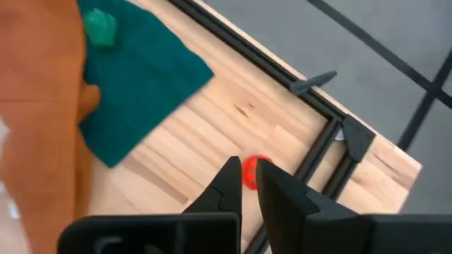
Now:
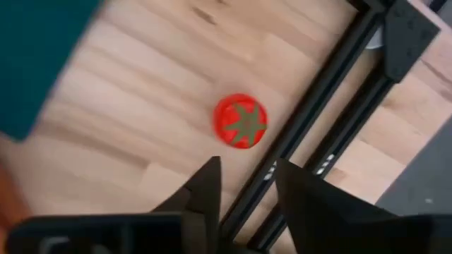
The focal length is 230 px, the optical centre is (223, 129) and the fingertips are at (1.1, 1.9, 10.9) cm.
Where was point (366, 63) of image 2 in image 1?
[338, 152]
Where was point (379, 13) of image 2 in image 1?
[339, 121]
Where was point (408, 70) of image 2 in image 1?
[364, 155]
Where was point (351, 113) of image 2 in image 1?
[332, 181]
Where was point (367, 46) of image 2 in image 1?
[335, 138]
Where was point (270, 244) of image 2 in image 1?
out of view
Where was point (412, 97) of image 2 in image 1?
[374, 178]
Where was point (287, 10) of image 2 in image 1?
[287, 114]
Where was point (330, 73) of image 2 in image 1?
[315, 151]
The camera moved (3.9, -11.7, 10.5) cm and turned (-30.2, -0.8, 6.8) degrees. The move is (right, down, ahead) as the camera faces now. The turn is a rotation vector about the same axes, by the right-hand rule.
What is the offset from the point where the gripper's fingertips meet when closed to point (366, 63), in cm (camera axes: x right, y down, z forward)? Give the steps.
In image 1: (338, 152)
Lens distortion: small
Without the rotation = (338, 152) rotated by (30.2, 0.8, -6.8) degrees = (350, 7)
Parallax in y = 7 - 63 = -56 px
Pixels from centre = 7 - 129 = -122 px
Depth = (focal length * move down - pixels from centre * move ahead) / parallax = (230 * (-11.7) - (-122) * 10.5) / (-56) = (-2691 - (-1281)) / (-56) = -1410 / (-56) = 25.2 cm
Right of the camera = (x - centre x) * depth / focal length = (366 - 223) * 25.2 / 230 = 15.7 cm
Down from the camera = (y - centre y) * depth / focal length = (63 - 129) * 25.2 / 230 = -7.2 cm
Offset = (right, down, depth) - fingertips = (15.7, -7.2, 25.2) - (1.1, 1.9, 10.9) = (14.6, -9.1, 14.3) cm
Is that point where the fingertips would close? no
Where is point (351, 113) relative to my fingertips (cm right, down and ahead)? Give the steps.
In image 1: (332, 181)
Lens distortion: small
Without the rotation = (332, 181) rotated by (30.2, 0.8, -6.8) degrees = (338, 42)
Parallax in y = 42 - 113 = -71 px
Pixels from centre = 42 - 129 = -87 px
Depth = (focal length * move down - pixels from centre * move ahead) / parallax = (230 * (-11.7) - (-87) * 10.5) / (-71) = (-2691 - (-913.5)) / (-71) = -1777.5 / (-71) = 25.0 cm
Right of the camera = (x - centre x) * depth / focal length = (351 - 223) * 25.0 / 230 = 13.9 cm
Down from the camera = (y - centre y) * depth / focal length = (113 - 129) * 25.0 / 230 = -1.7 cm
Offset = (right, down, depth) - fingertips = (13.9, -1.7, 25.0) - (1.1, 1.9, 10.9) = (12.8, -3.6, 14.1) cm
Is that point where the fingertips would close? no
